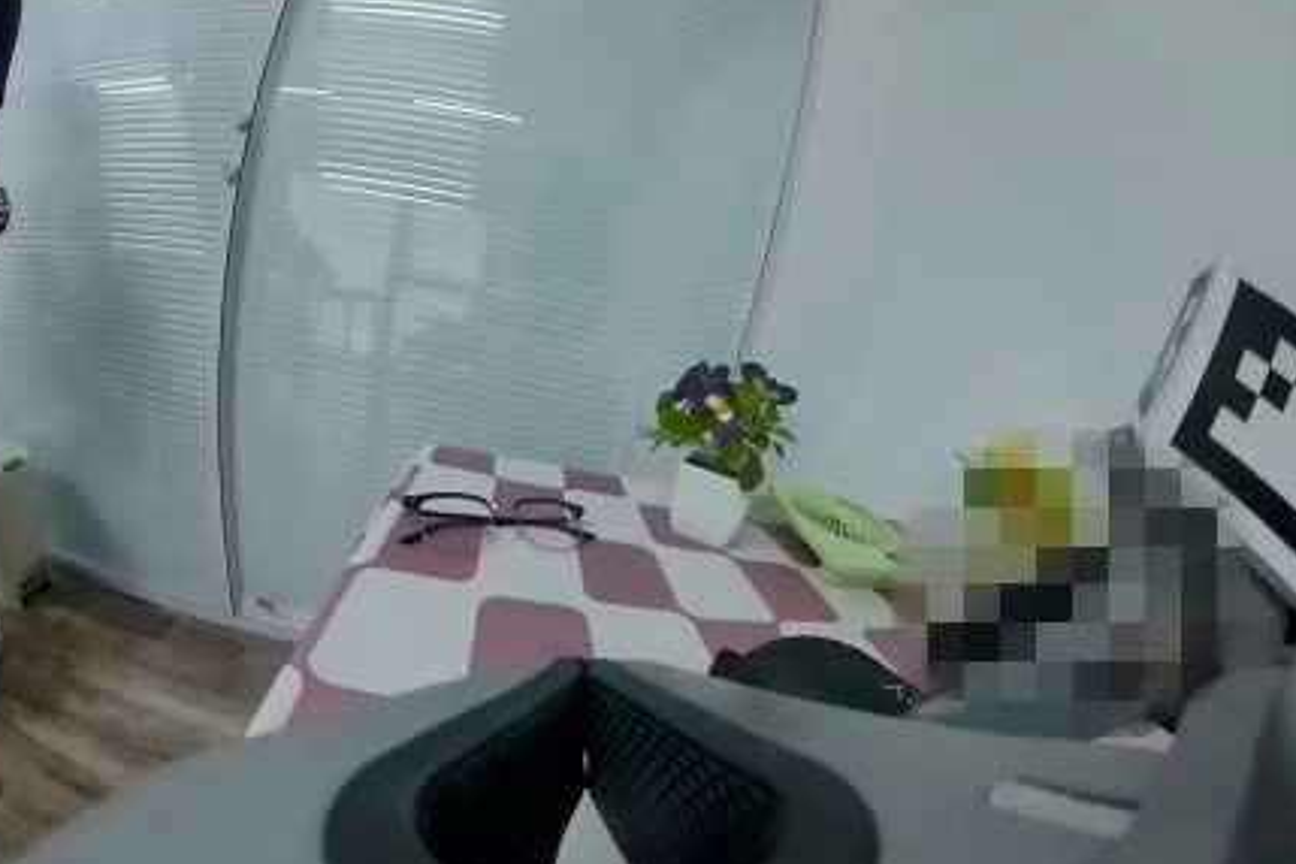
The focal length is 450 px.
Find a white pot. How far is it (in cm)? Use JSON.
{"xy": [708, 502], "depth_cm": 36.1}
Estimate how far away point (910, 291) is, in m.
0.749
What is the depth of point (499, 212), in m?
0.790
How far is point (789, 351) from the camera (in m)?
0.908
